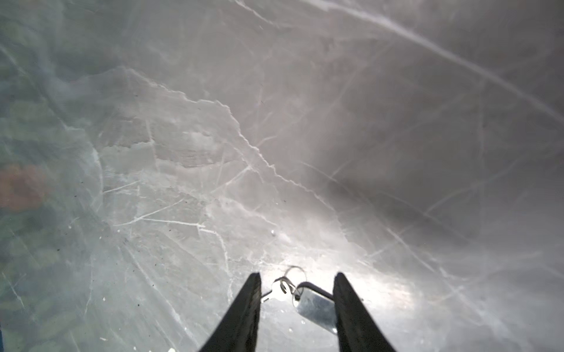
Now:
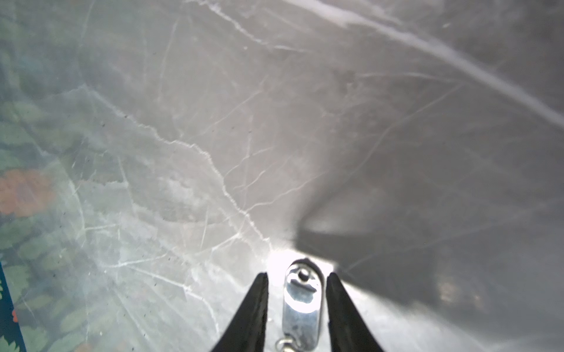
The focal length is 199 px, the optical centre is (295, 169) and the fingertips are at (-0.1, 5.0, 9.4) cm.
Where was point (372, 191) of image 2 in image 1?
[347, 115]
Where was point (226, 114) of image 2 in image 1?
[243, 75]
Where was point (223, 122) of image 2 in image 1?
[242, 80]
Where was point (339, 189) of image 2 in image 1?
[325, 117]
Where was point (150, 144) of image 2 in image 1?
[179, 105]
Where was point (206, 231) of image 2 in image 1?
[221, 170]
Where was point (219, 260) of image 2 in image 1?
[232, 192]
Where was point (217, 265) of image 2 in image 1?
[229, 197]
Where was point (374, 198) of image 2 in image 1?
[348, 119]
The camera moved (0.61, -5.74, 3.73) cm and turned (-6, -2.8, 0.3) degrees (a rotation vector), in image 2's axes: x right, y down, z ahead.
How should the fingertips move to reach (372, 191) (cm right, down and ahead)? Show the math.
In image 1: (347, 115)
Lens distortion: small
Without the rotation = (347, 115) rotated by (6, 2.8, -0.3) degrees = (359, 91)
Parallax in y = 91 - 191 = -100 px
Pixels from centre = 91 - 169 = -78 px
Depth = (focal length * move down - pixels from centre * move ahead) / parallax = (199 * (-5.74) - (-78) * 3.73) / (-100) = (-1142.26 - (-290.94)) / (-100) = -851.32 / (-100) = 8.5 cm
Right of the camera = (x - centre x) * depth / focal length = (372 - 295) * 8.5 / 199 = 3.3 cm
Down from the camera = (y - centre y) * depth / focal length = (191 - 169) * 8.5 / 199 = 0.9 cm
Offset = (right, down, depth) - fingertips = (3.3, 0.9, 8.5) - (-0.1, 5.0, 9.4) = (3.4, -4.1, -0.9) cm
If I closed now, would that point be between the fingertips? no
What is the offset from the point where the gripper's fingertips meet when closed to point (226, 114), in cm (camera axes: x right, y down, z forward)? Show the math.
In image 1: (243, 75)
Lens distortion: small
Without the rotation = (243, 75) rotated by (6, 2.8, -0.3) degrees = (250, 50)
Parallax in y = 50 - 114 = -64 px
Pixels from centre = 50 - 169 = -119 px
Depth = (focal length * move down - pixels from centre * move ahead) / parallax = (199 * (-5.74) - (-119) * 3.73) / (-64) = (-1142.26 - (-443.87)) / (-64) = -698.39 / (-64) = 10.9 cm
Right of the camera = (x - centre x) * depth / focal length = (226 - 295) * 10.9 / 199 = -3.8 cm
Down from the camera = (y - centre y) * depth / focal length = (114 - 169) * 10.9 / 199 = -3.0 cm
Offset = (right, down, depth) - fingertips = (-3.8, -3.0, 10.9) - (-0.1, 5.0, 9.4) = (-3.7, -8.0, 1.5) cm
If I closed now, would that point be between the fingertips? no
